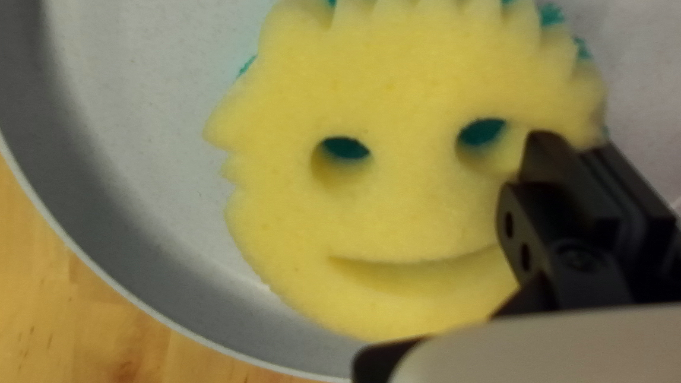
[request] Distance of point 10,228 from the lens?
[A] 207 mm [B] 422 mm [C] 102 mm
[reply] A
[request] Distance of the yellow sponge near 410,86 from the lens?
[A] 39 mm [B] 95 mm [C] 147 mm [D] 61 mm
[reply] C
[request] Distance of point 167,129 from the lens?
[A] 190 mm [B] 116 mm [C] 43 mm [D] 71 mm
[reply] A
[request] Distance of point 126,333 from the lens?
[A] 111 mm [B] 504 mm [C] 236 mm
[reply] C
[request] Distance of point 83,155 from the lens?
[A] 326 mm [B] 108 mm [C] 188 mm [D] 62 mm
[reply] C
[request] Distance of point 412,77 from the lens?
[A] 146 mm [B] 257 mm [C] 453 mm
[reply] A
